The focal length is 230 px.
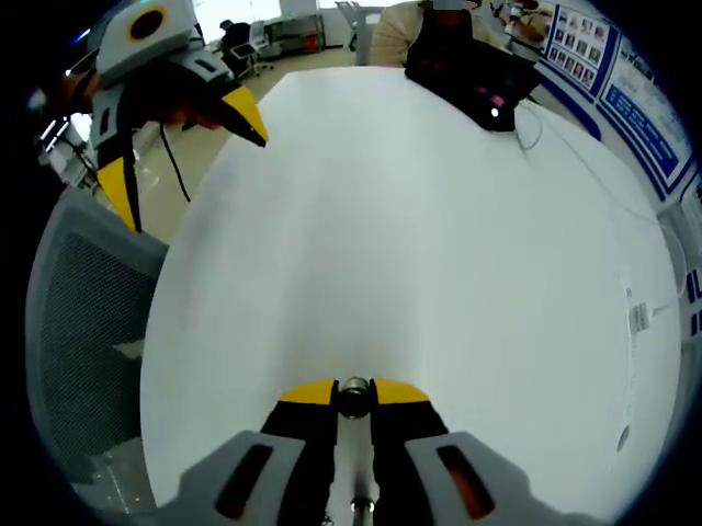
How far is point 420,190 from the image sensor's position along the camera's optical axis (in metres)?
0.200

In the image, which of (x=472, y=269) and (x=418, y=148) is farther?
(x=418, y=148)

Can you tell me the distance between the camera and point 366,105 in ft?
0.877

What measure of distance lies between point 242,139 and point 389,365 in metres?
0.323

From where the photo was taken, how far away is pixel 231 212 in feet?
0.663

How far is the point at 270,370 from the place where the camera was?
5.73 inches

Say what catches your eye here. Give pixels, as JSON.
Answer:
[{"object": "metal pin", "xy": [353, 397]}]

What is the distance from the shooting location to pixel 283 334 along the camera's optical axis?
0.156m

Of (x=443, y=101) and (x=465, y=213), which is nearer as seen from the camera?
(x=465, y=213)

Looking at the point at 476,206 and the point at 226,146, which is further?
the point at 226,146

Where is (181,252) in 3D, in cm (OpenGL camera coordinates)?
(-17.9, 1.9, -18.8)

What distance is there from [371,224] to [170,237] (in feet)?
5.153

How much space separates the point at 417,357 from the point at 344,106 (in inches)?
12.73

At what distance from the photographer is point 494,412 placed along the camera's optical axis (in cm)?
12.4

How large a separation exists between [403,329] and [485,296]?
0.234 ft

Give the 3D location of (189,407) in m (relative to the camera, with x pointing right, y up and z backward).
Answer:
(-0.140, -0.115, -0.131)

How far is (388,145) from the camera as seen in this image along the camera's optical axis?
227 mm

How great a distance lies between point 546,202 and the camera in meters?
0.193
